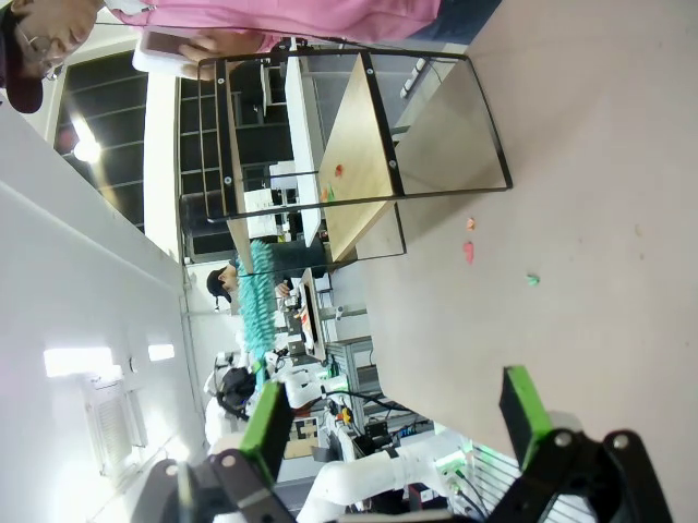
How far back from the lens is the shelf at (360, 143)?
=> about 50.3 cm
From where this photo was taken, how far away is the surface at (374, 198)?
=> about 41.9 cm
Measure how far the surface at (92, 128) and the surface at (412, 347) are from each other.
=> about 557.1 cm
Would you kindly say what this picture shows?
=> It shows a sideways view from a gripper of a wood-and-metal shelf, a fluffy duster and scattered colourful scraps in a busy indoor workspace with people and robotic equipment.
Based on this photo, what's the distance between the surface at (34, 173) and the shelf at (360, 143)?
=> about 262.2 cm
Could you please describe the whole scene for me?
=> The photo is turned sideways and shows an indoor workspace with a black metal-framed shelf that has wooden boards, and small bits of red and green debris lie on the pale surface and on a board. A fluffy teal duster is near the shelf, and the gripper's black and green fingers are at the edge of the view. A person in a pink top is beside the shelf, with another person in a dark cap, white robotic equipment and bright lights in the background.
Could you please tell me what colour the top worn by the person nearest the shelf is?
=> Pink
